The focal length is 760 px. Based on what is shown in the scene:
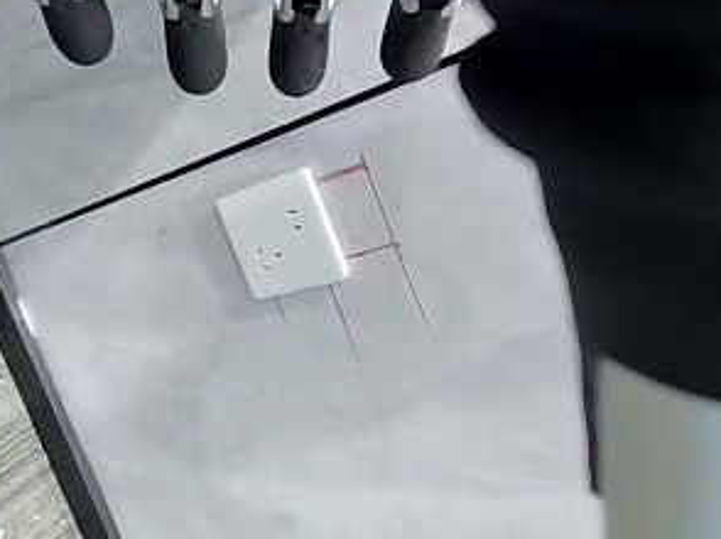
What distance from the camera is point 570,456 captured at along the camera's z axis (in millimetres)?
504

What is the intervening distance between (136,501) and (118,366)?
13.3 centimetres

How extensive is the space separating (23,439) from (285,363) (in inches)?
12.26

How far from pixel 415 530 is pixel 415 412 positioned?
0.09 metres

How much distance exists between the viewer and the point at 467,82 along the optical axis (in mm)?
80

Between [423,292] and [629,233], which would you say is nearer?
[629,233]

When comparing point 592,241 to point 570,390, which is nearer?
point 592,241

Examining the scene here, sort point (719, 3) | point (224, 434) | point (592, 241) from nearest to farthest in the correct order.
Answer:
point (719, 3), point (592, 241), point (224, 434)

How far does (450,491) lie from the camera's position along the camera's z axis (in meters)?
0.55

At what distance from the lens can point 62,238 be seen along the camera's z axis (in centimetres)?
64.4

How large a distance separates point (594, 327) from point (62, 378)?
2.270 feet

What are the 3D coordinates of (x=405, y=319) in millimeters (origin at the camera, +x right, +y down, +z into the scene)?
(29, 31, 521)

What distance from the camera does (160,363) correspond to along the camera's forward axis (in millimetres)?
640

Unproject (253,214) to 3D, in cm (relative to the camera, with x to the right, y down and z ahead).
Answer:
(-7.6, -4.0, 54.6)

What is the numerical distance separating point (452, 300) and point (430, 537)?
181 mm

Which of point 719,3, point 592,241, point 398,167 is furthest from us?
point 398,167

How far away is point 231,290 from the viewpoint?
579mm

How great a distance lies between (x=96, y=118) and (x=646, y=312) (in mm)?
570

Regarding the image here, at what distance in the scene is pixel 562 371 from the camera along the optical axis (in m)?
0.49

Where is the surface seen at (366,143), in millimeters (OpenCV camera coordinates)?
(4, -82, 491)

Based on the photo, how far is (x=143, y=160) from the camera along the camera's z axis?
0.58 metres

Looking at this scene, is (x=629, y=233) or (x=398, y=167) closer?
(x=629, y=233)

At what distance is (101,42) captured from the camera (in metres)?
0.16
